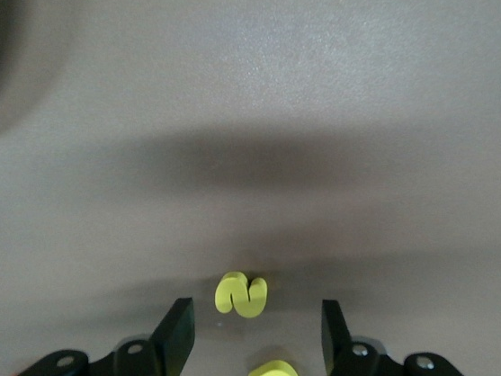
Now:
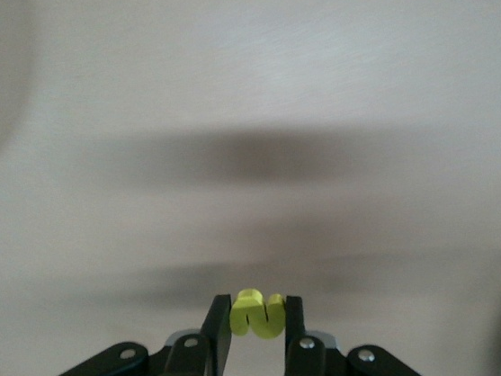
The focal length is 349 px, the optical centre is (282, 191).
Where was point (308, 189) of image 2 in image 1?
[451, 104]
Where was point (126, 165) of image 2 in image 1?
[216, 93]
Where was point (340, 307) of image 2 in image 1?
[491, 257]
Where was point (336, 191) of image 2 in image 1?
[488, 103]
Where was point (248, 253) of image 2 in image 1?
[374, 196]
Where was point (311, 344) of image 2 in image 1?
on the gripper
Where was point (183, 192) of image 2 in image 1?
[289, 122]
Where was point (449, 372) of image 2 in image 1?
out of view
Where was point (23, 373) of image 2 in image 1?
hidden
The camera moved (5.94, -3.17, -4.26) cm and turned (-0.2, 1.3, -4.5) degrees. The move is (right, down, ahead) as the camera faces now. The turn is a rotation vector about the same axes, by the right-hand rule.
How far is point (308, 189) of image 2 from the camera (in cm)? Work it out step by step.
Match in image 1: (451, 104)
Lens distortion: small
Without the rotation = (451, 104) rotated by (0.2, -1.3, 4.5) degrees = (448, 117)
Shift in x = 448 − 308 = 140 px
Pixels from centre = 448 − 282 = 166 px
Depth = (focal length × move right − pixels from centre × move ahead) ÷ shift = (349 × 5.94 − 166 × (-4.26)) ÷ 140 = (2073.06 − (-707.16)) ÷ 140 = 2780.22 ÷ 140 = 19.9 cm
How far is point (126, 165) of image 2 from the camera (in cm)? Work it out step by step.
Match in image 1: (216, 93)
Lens distortion: small
Without the rotation = (216, 93) rotated by (0.2, -1.3, 4.5) degrees = (216, 86)
Shift in x = 216 − 126 = 90 px
Pixels from centre = 216 − 282 = -66 px
Depth = (focal length × move right − pixels from centre × move ahead) ÷ shift = (349 × 5.94 − (-66) × (-4.26)) ÷ 90 = (2073.06 − 281.16) ÷ 90 = 1791.9 ÷ 90 = 19.9 cm
